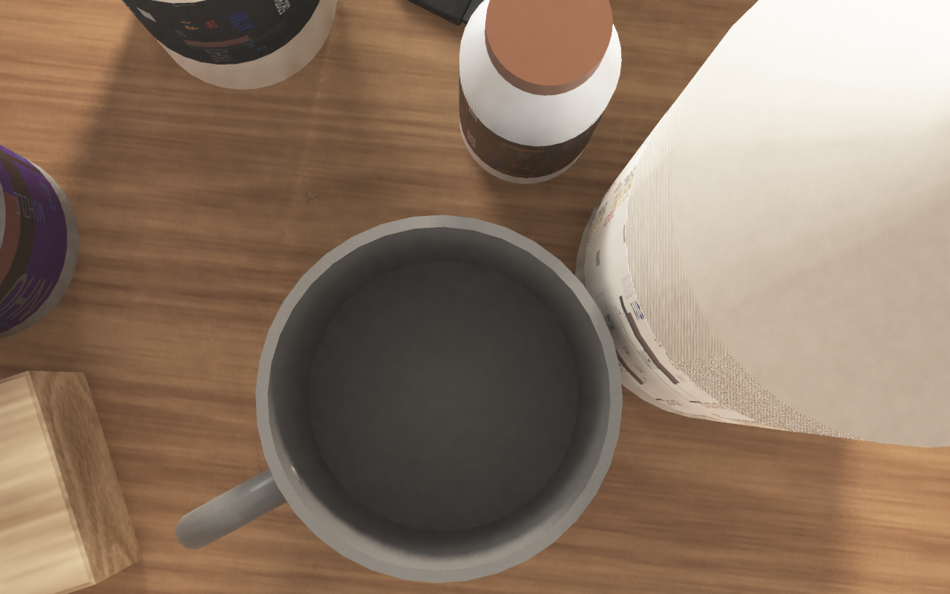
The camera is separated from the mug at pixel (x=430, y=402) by 50 cm.
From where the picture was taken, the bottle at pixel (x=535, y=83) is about 38 cm away.
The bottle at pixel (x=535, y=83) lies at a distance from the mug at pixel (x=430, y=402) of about 15 cm.
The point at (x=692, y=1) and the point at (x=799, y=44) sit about 26 cm from each other.
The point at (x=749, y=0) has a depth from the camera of 51 cm.
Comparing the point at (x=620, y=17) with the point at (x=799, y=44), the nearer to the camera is the point at (x=799, y=44).
